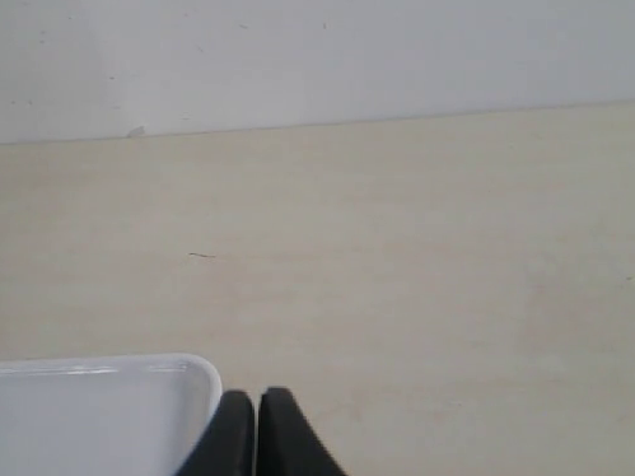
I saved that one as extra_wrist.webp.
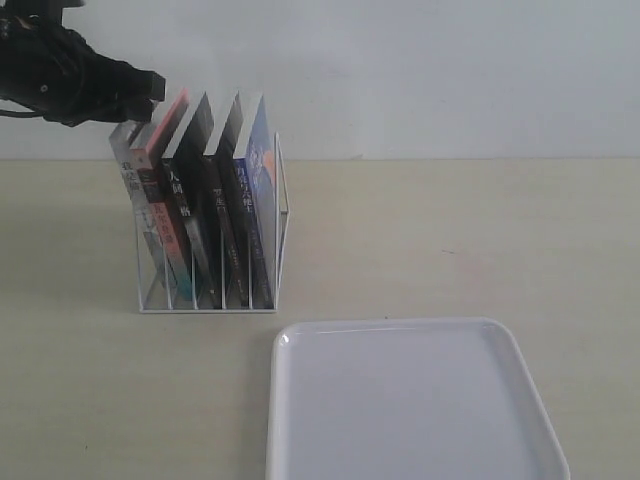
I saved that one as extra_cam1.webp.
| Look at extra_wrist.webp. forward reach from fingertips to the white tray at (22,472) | 7 in. |
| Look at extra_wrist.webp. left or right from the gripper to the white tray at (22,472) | Left. |
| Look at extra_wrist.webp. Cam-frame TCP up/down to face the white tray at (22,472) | Down. |
